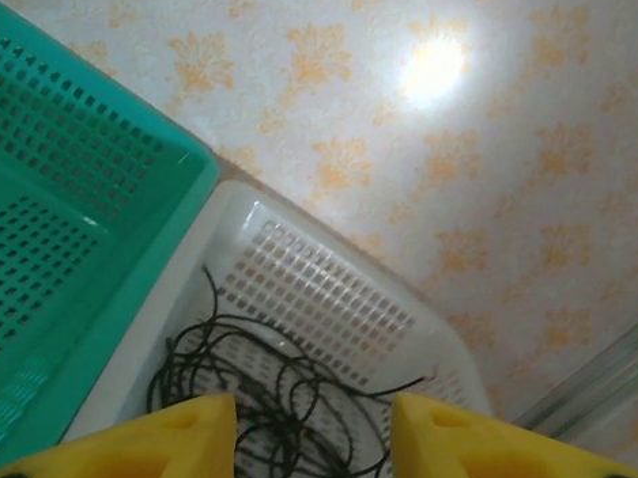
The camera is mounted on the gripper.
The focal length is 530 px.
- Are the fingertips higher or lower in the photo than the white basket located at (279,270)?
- lower
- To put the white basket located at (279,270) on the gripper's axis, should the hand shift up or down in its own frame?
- down
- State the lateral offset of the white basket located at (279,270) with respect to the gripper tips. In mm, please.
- left: 30 millimetres
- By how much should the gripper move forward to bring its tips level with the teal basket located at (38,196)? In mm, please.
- 322 millimetres
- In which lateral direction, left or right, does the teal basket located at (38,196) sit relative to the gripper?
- left
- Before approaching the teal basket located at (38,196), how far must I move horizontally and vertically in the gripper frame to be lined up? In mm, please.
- left: 222 millimetres and down: 97 millimetres
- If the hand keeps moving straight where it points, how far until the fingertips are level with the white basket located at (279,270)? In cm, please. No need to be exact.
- 32 centimetres
